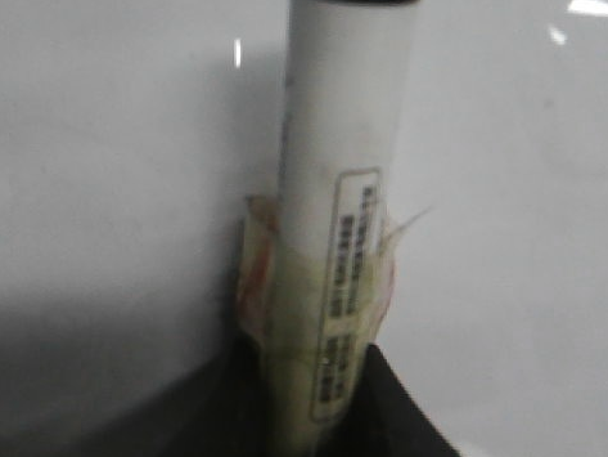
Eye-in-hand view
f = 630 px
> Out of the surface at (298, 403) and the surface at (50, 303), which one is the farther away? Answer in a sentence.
Between the surface at (298, 403) and the surface at (50, 303), the one lying at greater depth is the surface at (50, 303).
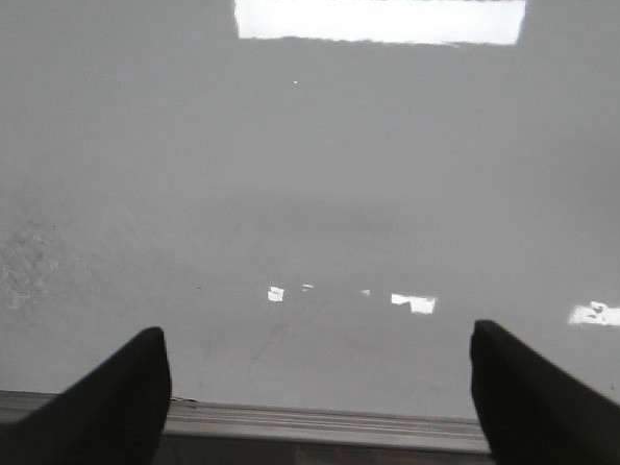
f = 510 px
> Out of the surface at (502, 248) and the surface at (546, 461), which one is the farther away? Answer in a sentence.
Between the surface at (502, 248) and the surface at (546, 461), the one lying at greater depth is the surface at (502, 248).
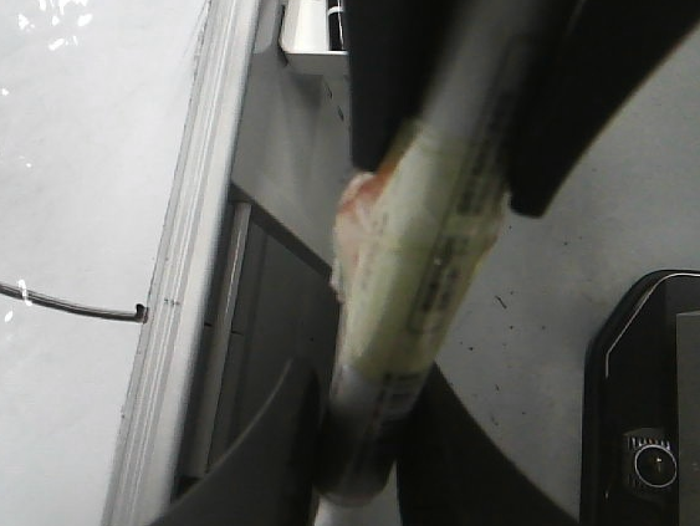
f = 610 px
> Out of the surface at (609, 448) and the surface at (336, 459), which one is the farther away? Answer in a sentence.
Between the surface at (609, 448) and the surface at (336, 459), the one lying at greater depth is the surface at (609, 448).
